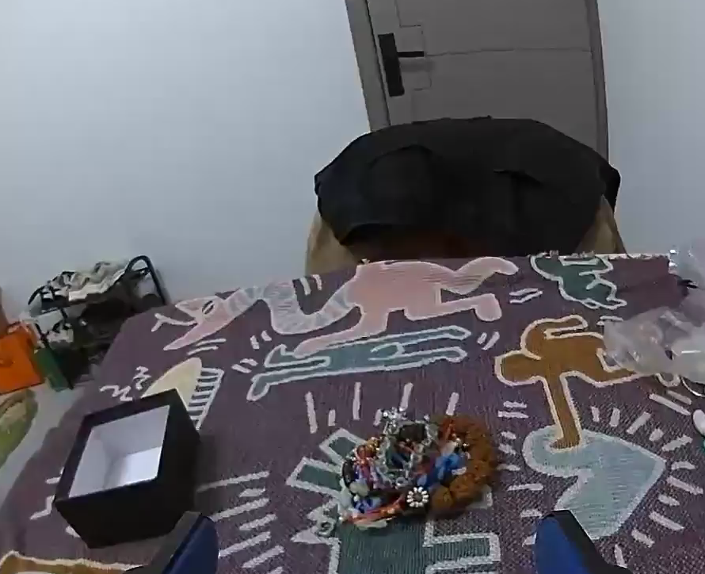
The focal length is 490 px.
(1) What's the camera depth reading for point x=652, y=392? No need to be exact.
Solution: approx. 0.4 m
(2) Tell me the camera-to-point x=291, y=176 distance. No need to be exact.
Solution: approx. 1.9 m
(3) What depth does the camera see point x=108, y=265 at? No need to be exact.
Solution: approx. 1.9 m
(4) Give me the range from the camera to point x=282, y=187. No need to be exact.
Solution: approx. 1.9 m
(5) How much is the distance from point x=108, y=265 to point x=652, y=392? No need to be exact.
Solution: approx. 2.1 m
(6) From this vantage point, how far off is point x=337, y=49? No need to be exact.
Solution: approx. 1.6 m
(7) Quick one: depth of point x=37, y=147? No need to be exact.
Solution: approx. 1.8 m
